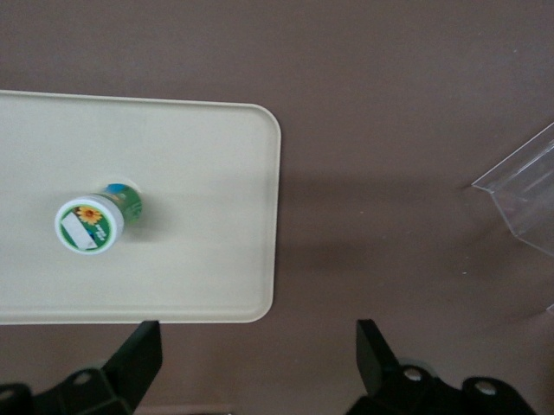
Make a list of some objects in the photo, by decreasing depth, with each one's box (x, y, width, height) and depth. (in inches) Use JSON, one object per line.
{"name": "clear plastic container", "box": [473, 123, 81, 133], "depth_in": 16.7}
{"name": "white tray", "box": [0, 91, 280, 233], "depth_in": 15.9}
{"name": "green white plastic bottle", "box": [55, 183, 87, 72], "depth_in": 11.9}

